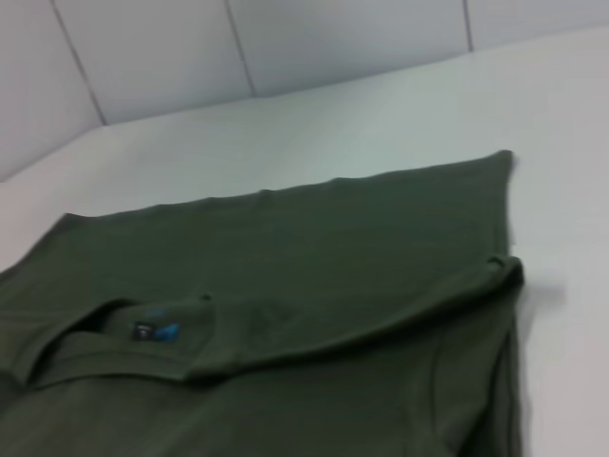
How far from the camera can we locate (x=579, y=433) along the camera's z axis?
264mm

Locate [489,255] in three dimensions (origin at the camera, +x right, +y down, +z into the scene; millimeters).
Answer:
(127, 18, 409)

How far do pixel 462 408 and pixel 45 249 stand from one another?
1.788ft

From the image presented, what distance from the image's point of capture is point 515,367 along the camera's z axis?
1.015 ft

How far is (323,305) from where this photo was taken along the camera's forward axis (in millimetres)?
410

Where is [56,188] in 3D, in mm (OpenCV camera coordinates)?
(-395, -66, 905)

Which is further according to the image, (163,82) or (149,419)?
(163,82)

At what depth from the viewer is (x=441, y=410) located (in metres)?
0.29

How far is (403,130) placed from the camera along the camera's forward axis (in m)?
0.70

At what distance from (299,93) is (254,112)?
0.09 meters

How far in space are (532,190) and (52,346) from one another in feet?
1.34

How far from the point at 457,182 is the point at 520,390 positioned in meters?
0.27

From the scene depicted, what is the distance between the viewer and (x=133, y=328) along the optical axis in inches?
17.69

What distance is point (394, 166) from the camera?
0.61 metres

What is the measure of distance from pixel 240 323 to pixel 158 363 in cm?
6.2

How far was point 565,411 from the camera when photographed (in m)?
0.28

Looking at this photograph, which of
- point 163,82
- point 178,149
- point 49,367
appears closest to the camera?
point 49,367

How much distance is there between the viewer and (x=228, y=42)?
1018mm

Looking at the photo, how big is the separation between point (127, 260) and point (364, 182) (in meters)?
0.25

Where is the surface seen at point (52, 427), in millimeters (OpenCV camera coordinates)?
(-161, 124, 365)

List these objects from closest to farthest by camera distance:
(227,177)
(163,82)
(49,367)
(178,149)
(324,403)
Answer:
1. (324,403)
2. (49,367)
3. (227,177)
4. (178,149)
5. (163,82)

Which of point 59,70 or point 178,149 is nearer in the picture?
point 178,149
